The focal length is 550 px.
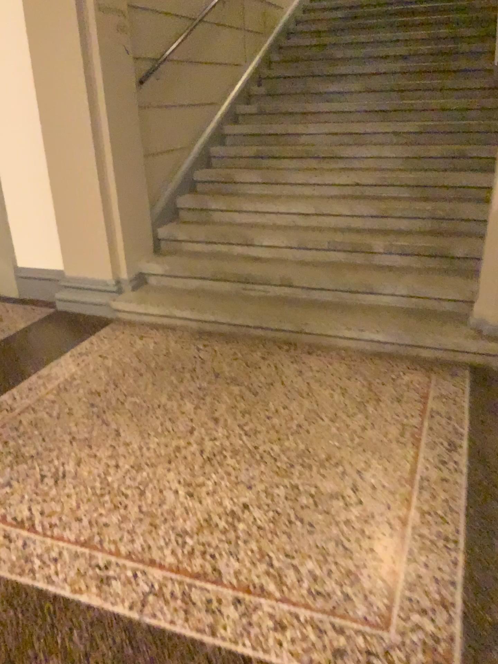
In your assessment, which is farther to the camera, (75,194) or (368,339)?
(75,194)

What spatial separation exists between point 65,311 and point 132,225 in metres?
0.76

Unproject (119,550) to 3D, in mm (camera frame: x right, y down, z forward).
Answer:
(-421, 737, 1812)

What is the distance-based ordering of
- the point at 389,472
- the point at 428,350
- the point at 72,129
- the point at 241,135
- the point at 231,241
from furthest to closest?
1. the point at 241,135
2. the point at 231,241
3. the point at 72,129
4. the point at 428,350
5. the point at 389,472

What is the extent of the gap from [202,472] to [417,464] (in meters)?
0.84

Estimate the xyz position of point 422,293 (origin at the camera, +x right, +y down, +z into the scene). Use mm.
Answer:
(1027, -186, 3252)

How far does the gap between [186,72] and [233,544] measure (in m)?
3.58

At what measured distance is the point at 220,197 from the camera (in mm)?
4273

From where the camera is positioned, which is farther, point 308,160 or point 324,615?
point 308,160

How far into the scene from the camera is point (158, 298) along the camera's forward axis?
11.8ft

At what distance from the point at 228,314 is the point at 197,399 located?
2.65ft

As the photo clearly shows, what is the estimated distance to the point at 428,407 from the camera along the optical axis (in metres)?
2.55

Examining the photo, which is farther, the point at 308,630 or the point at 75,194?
the point at 75,194

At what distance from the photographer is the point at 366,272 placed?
347cm

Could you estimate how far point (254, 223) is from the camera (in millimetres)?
3998

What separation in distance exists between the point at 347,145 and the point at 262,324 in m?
1.96

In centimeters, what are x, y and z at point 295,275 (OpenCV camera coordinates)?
(31, -32, 357)

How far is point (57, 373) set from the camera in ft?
9.84

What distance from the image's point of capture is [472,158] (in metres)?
4.10

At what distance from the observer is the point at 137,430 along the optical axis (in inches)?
96.7

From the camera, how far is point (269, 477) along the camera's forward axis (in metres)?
2.13

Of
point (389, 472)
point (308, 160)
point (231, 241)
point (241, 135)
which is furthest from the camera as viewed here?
point (241, 135)

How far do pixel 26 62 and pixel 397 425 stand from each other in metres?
3.04
